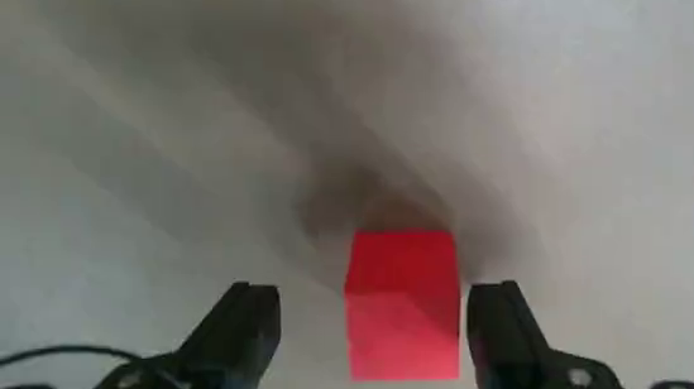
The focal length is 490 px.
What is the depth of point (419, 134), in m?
0.161
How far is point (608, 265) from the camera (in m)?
0.181
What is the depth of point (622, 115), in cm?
16.0
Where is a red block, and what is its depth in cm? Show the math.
Position in the image: (402, 287)
Edge pixels: (402, 231), (402, 379)
Span in the image = 379 − 231 = 148 px
Actual span ≈ 4.7 cm
Distance from the camera = focal length × actual span ÷ span in the image = 490 × 4.7 ÷ 148 = 15.6 cm
